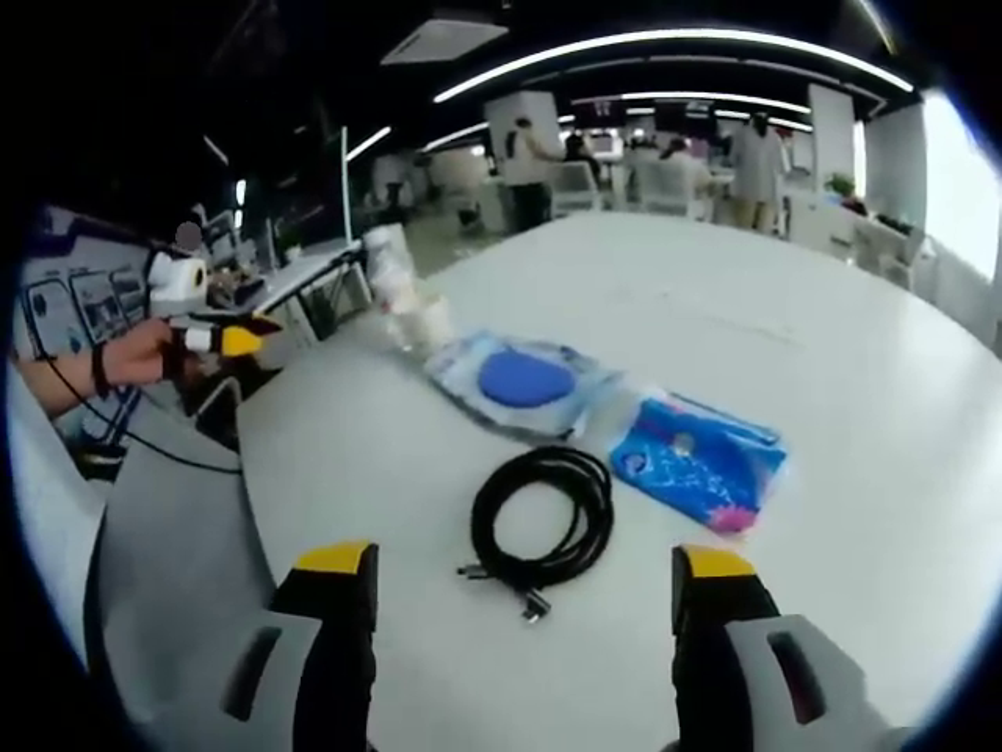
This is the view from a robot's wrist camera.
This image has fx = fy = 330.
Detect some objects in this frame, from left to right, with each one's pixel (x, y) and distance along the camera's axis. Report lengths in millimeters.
white plastic bottle: [390, 273]; 382 mm
white paper cup: [426, 328]; 369 mm
white chair: [573, 187]; 2445 mm
coiled black cable: [586, 481]; 235 mm
white chair: [661, 188]; 2146 mm
blue wipes packet: [714, 467]; 219 mm

